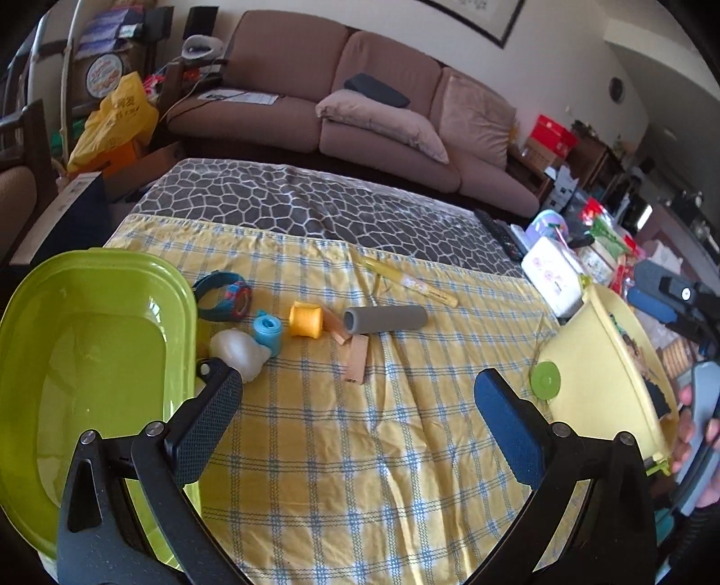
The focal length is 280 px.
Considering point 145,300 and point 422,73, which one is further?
point 422,73

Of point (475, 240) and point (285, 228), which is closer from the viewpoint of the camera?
point (285, 228)

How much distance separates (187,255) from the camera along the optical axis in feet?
0.92

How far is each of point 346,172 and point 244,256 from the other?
811 millimetres

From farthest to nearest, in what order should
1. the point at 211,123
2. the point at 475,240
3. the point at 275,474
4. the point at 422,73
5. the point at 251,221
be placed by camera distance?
the point at 422,73 > the point at 211,123 > the point at 475,240 > the point at 251,221 > the point at 275,474

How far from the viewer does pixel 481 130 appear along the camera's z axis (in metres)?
1.36

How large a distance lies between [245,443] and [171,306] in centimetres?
13.0

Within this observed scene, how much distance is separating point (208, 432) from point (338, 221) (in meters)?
0.39

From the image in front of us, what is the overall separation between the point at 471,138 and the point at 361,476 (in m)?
1.72

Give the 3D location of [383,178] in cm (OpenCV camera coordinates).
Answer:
(9.9, -44.1, 103.9)

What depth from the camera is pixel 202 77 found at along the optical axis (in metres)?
0.87

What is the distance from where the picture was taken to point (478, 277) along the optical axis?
0.46 m

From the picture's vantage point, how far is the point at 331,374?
247 millimetres

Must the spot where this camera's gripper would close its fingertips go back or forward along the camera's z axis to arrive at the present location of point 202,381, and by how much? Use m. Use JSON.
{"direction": "forward", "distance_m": 0.038}

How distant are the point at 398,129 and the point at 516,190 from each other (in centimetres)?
79.1

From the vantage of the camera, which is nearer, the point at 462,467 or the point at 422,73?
the point at 462,467

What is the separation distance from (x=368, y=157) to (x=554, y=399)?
952 millimetres

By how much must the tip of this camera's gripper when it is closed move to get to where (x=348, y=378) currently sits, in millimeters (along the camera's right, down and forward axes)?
(-8, 46, 115)

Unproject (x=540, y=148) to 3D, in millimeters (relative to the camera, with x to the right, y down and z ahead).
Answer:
(1471, -1143, 1678)

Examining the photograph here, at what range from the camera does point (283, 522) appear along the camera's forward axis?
0.14m

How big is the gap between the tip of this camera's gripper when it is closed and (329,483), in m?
0.12

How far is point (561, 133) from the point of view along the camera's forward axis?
1472 mm

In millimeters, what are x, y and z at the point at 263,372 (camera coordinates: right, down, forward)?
(-82, 71, 224)

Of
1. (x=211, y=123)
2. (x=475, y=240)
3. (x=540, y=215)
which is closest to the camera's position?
(x=475, y=240)

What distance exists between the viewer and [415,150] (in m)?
0.96

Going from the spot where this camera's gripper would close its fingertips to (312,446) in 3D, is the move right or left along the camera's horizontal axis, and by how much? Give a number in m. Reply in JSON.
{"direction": "left", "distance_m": 0.036}

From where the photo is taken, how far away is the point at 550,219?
0.63 m
